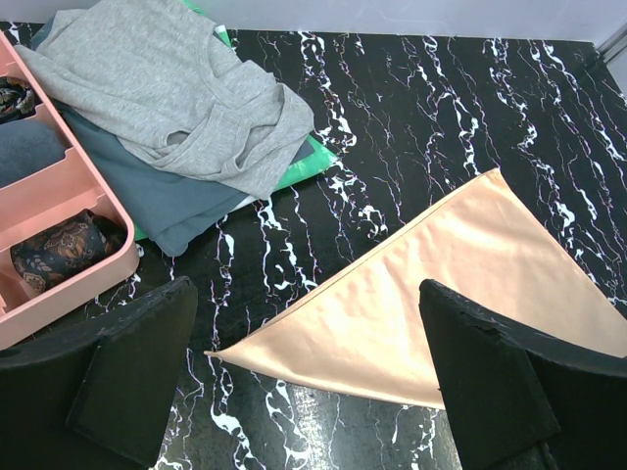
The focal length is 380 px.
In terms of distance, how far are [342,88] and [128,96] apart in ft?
0.965

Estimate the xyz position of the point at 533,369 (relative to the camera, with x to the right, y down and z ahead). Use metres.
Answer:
(0.044, 0.026, 0.076)

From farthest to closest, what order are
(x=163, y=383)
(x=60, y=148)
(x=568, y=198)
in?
(x=568, y=198) > (x=60, y=148) > (x=163, y=383)

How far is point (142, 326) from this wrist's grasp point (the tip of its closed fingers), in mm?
66

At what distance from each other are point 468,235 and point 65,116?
50.9 cm

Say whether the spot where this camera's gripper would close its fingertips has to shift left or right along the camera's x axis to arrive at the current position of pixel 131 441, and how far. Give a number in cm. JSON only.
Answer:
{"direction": "left", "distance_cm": 4.4}

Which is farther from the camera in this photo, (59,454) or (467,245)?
(467,245)

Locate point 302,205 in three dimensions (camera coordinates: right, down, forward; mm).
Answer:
(-16, -42, 481)

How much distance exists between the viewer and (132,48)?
1.463 feet

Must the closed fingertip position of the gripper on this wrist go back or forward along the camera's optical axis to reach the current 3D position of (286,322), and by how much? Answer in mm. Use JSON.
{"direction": "forward", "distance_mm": 272}

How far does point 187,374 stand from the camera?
38.3 cm

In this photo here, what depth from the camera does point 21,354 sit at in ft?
0.233

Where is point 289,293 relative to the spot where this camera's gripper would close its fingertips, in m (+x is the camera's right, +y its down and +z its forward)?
(-0.027, 0.043, 0.286)

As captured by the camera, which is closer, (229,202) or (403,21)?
(229,202)

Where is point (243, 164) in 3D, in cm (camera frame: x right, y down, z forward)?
(-7.7, -8.1, 41.3)

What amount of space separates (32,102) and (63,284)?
0.661ft

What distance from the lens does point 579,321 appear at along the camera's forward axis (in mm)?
503

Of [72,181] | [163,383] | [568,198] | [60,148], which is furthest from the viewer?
[568,198]

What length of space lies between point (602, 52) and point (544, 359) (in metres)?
0.959

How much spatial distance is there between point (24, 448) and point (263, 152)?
39.3 cm

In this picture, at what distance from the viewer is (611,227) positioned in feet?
1.899

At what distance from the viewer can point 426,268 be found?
483 mm

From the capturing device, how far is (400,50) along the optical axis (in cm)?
62.3

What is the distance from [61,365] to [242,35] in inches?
23.47

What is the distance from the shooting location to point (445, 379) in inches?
4.85

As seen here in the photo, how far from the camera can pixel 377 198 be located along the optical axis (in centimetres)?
50.8

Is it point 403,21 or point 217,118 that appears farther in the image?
point 403,21
